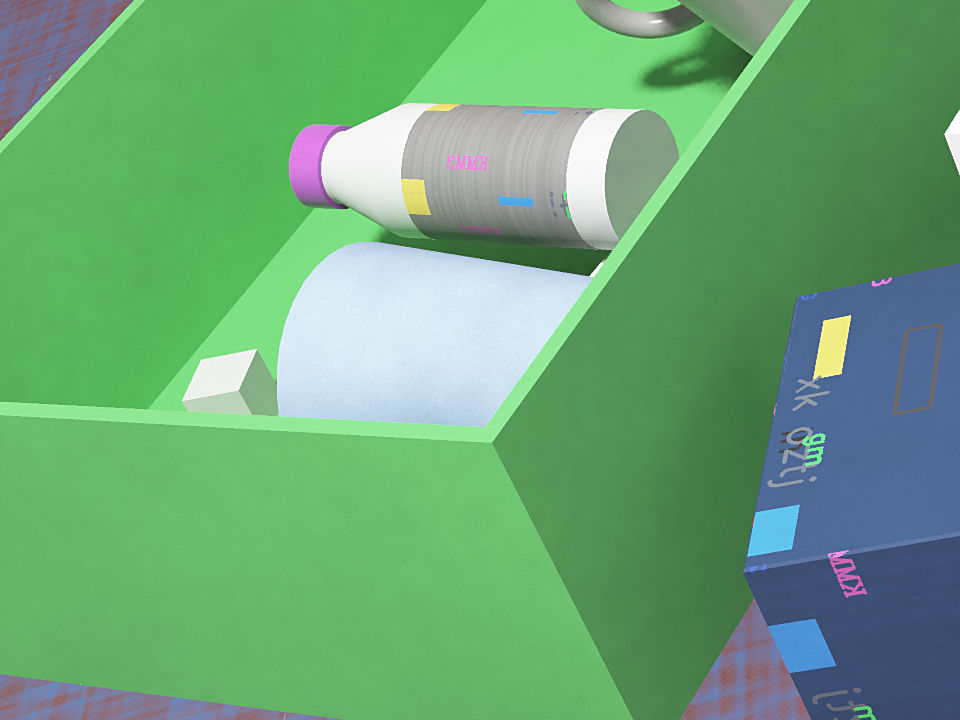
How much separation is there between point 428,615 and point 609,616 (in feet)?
0.187

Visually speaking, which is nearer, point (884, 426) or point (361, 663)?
point (884, 426)

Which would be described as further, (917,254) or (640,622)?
(917,254)

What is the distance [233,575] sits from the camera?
893 mm

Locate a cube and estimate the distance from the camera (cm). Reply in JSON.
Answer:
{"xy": [233, 386], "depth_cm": 104.5}

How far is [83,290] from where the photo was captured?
107.5 centimetres

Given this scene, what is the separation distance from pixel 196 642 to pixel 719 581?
170mm

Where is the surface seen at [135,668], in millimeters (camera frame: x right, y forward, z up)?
(-110, 961, -98)

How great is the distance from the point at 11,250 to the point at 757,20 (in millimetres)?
270

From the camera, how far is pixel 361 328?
3.041 ft

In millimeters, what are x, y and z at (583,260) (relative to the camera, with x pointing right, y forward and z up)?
(37, 1064, 35)

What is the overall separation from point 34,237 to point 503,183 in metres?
0.173

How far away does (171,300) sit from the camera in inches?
43.73

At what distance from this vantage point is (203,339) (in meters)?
1.125

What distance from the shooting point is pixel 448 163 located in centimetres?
101.5

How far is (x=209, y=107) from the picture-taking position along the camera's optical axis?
1.124 metres

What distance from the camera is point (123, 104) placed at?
108.8cm

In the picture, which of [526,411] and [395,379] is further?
[395,379]
